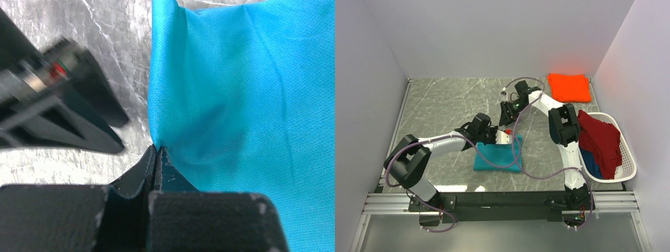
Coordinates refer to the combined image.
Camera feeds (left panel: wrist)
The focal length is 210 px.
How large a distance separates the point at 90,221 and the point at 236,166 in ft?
0.54

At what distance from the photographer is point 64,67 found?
151 millimetres

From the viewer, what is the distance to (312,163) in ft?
0.52

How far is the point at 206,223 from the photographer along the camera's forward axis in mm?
30

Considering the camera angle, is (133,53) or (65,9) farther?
(65,9)

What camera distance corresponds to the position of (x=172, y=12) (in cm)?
16.5

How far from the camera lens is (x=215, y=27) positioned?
0.18 m

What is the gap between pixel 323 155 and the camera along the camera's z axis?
0.506 ft

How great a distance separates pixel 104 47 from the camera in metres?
0.25

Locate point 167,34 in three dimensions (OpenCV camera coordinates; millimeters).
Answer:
(0, -73, 161)

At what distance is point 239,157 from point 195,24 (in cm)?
12.2

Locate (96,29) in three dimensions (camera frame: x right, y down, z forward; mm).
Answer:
(-87, -120, 251)

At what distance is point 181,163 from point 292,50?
12.7cm

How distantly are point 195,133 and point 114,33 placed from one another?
154mm

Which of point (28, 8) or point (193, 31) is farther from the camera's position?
point (28, 8)

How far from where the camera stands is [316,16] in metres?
0.15

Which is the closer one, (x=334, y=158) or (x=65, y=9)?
(x=334, y=158)
